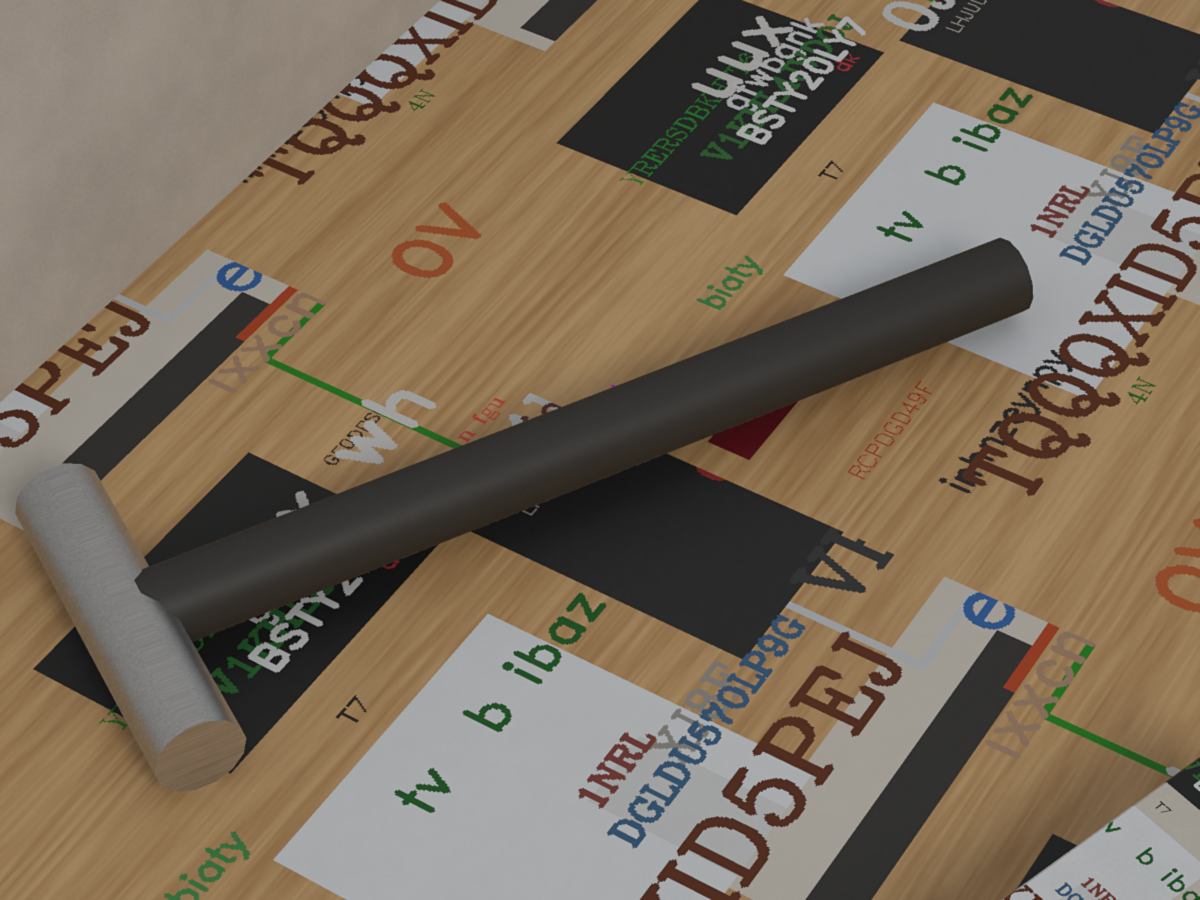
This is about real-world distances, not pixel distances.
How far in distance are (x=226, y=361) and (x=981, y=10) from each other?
1.012ft

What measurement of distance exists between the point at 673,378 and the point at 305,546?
12.4 cm

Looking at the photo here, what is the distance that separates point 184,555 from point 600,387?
0.494ft

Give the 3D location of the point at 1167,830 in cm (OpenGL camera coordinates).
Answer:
(14.4, -9.7, -73.9)

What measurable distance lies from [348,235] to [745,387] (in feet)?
0.53

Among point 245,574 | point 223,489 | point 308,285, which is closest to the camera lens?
point 245,574

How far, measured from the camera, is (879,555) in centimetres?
85.6

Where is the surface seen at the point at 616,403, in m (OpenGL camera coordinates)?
(0.005, 0.014, -0.866)

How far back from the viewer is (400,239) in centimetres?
95.7

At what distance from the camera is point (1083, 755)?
0.80 metres

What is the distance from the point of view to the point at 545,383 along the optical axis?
0.91 m

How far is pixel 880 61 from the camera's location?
101.7cm

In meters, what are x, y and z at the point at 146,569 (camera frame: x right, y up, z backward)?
(-0.129, -0.034, -0.826)

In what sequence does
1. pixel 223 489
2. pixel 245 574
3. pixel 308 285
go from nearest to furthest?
1. pixel 245 574
2. pixel 223 489
3. pixel 308 285

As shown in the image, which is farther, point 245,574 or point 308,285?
point 308,285

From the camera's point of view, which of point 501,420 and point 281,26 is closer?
point 501,420

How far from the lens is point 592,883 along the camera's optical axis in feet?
2.55

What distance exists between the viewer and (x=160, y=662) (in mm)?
798

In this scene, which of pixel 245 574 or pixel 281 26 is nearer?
pixel 245 574

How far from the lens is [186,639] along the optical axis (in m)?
0.81

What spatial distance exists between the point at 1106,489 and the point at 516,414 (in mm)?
182

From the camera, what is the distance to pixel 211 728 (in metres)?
0.79

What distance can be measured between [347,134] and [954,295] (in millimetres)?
226
